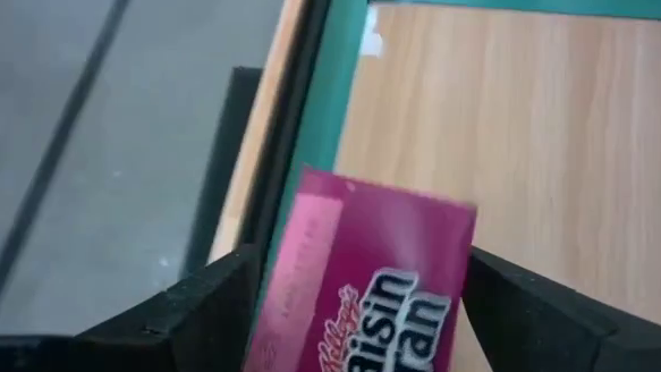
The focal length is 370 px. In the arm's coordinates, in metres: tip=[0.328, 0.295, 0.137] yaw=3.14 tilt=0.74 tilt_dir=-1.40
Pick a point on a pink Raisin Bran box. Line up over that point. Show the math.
Pink Raisin Bran box: pixel (353, 339)
Where the gripper would land: (359, 260)
Gap right in the picture: about 0.001 m
Gap up in the picture: about -0.022 m
Picture right, in the arm's axes = (cos(yaw), sin(yaw)) = (cos(3.14), sin(3.14)) = (-1.000, 0.002)
Picture up, in the arm's axes = (-sin(yaw), cos(yaw)) = (-0.002, -1.000)
Move = gap right * picture right + gap up * picture up = 0.001 * (-1.000, 0.002) + (-0.022) * (-0.002, -1.000) = (-0.001, 0.022) m
Goal = tip + move = (0.328, 0.295) + (-0.001, 0.022) = (0.327, 0.317) m
Distance to move = sqrt((-0.001)^2 + 0.022^2) = 0.022 m
Lined up already (within 0.02 m)? 0.022 >= 0.02, so no
